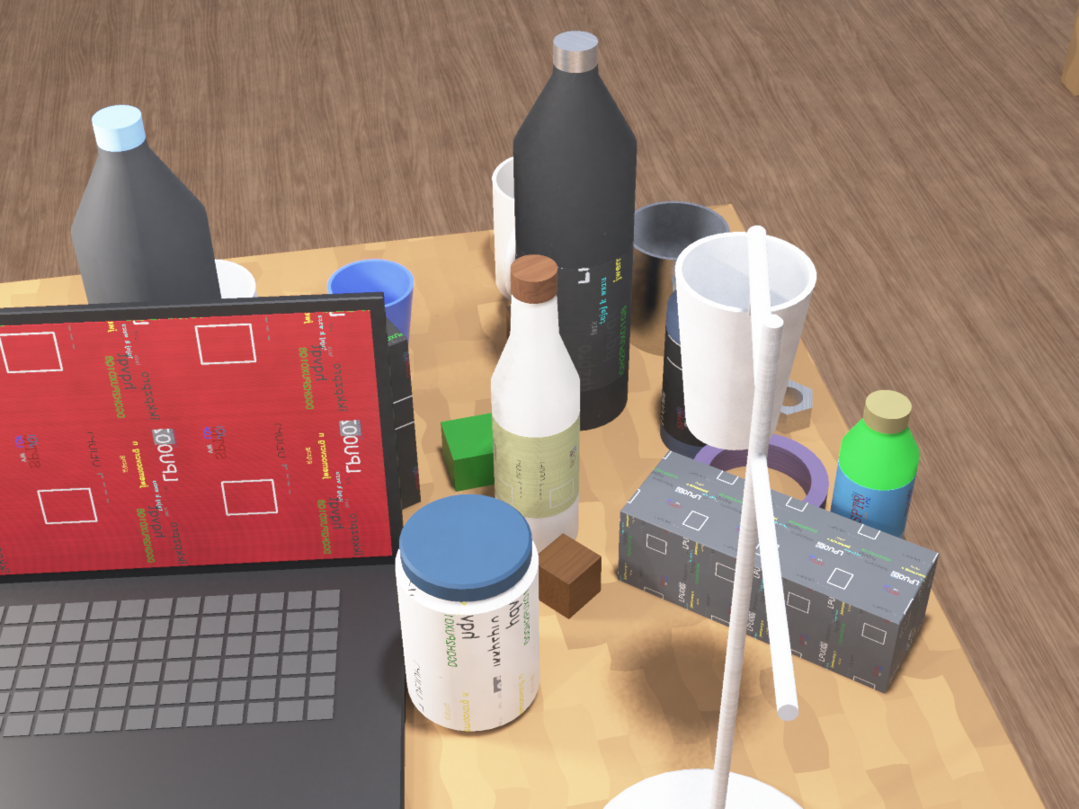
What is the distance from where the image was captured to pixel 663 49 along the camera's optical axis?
3318 millimetres

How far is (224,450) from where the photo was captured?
99.2 cm

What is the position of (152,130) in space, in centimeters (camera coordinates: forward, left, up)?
(306.6, 78.9, 55.8)

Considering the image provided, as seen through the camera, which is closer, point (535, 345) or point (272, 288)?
point (535, 345)

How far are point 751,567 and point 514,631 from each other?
25.0 cm

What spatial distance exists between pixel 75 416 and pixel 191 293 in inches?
4.29

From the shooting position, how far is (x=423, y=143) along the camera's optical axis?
9.900 feet

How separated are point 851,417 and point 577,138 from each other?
142.8cm

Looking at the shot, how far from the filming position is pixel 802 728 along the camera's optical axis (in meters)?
0.958

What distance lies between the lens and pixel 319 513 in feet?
3.366

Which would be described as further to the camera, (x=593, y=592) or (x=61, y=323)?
(x=593, y=592)

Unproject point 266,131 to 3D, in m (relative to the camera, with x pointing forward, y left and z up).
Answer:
(3.059, 0.555, 0.555)

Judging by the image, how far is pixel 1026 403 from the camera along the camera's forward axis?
2.383 m

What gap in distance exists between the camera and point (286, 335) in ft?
3.104

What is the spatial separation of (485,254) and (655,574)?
17.31 inches

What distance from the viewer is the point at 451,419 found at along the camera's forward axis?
1193mm

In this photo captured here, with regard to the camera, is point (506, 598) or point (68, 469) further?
point (68, 469)
